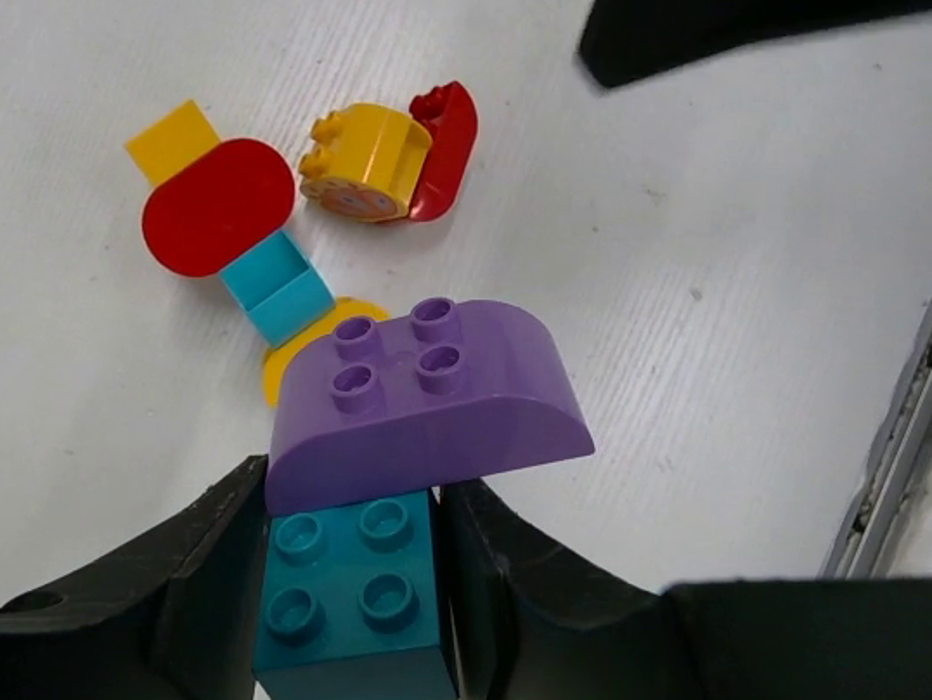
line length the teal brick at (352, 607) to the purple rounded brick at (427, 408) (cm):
3.6
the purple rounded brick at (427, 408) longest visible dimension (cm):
5.7
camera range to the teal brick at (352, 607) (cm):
11.1
